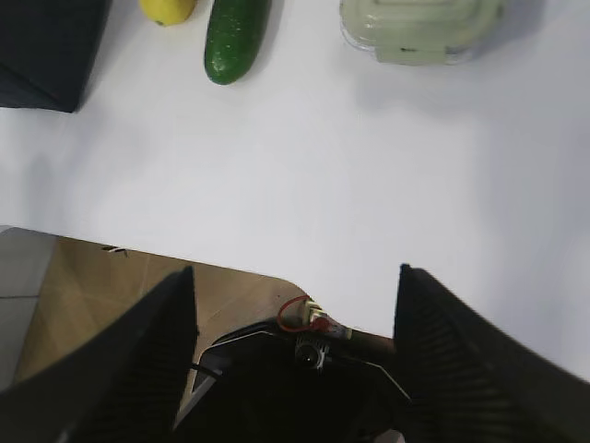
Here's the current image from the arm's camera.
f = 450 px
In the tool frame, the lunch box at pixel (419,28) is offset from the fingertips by 0.084 m right, 0.056 m up and 0.204 m forward.
